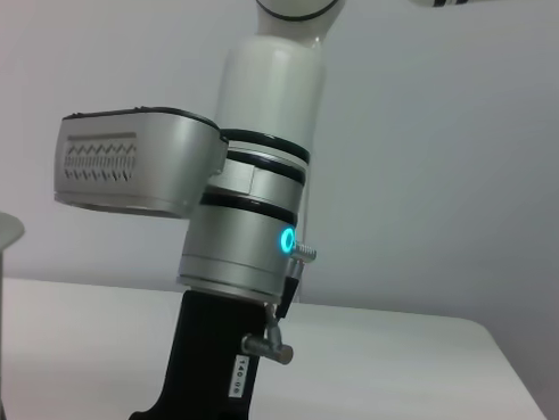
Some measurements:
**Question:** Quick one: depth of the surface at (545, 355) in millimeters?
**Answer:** Roughly 778 mm

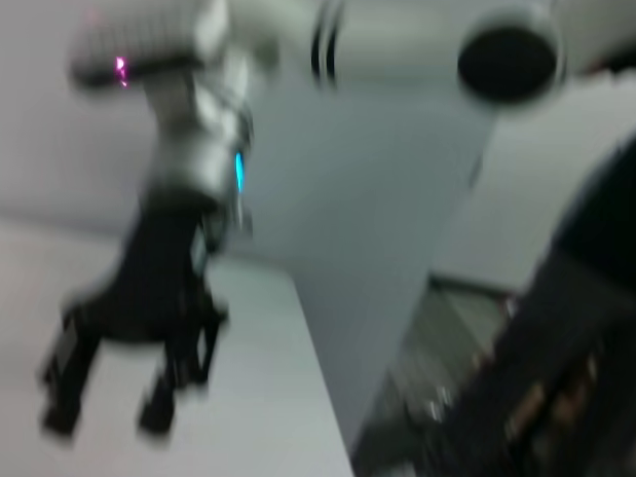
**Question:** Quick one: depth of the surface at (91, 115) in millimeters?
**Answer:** Roughly 678 mm

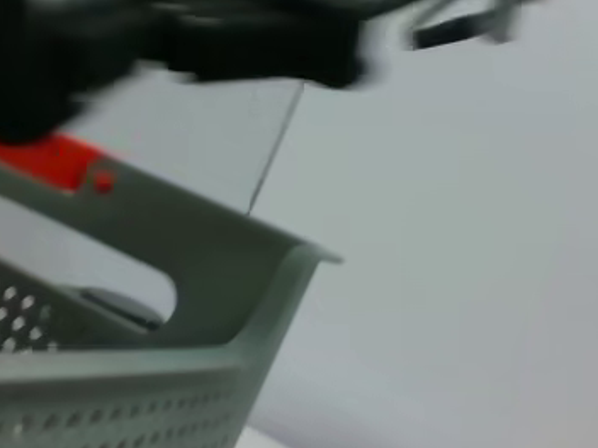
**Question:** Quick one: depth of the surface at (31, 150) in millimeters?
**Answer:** Roughly 452 mm

